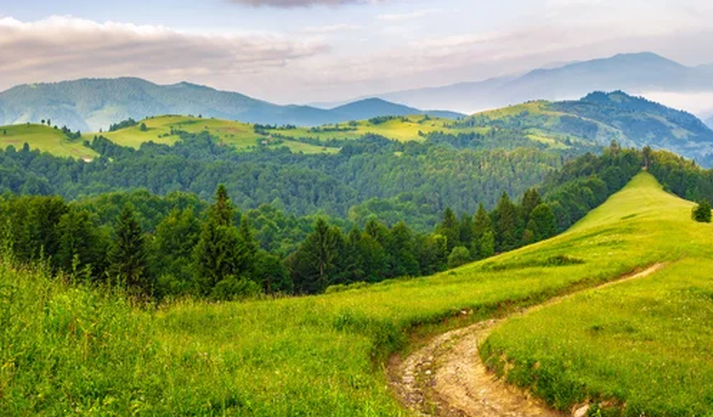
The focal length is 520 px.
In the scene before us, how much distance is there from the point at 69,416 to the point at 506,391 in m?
13.2

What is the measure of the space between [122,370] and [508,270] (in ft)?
123

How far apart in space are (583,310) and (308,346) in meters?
14.1

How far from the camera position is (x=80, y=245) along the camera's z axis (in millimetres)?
71694

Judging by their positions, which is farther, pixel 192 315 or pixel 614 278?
pixel 614 278

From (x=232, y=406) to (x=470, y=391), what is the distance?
30.5 ft

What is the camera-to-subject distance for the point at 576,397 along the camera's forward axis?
1557 cm

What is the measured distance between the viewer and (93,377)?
1132 centimetres

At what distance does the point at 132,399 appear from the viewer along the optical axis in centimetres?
1097

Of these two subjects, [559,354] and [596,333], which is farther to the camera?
[596,333]

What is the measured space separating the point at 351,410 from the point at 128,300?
464 inches

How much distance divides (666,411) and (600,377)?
2447mm

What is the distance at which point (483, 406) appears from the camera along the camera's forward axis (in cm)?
1662

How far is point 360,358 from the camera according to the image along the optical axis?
18.3m

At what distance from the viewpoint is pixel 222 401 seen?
1148 cm

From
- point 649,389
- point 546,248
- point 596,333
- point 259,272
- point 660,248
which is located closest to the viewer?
point 649,389

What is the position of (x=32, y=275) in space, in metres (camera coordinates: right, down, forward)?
(-10.83, 2.25, 17.03)

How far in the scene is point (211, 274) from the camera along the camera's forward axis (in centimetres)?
6452

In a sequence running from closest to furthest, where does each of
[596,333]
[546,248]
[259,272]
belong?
[596,333], [546,248], [259,272]

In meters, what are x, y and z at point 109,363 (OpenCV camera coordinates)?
(-5.87, 3.68, 12.15)

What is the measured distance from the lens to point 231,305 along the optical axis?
83.8 ft

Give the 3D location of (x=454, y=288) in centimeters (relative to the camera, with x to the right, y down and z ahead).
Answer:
(650, 535, 3483)

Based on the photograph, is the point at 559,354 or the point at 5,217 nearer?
the point at 559,354
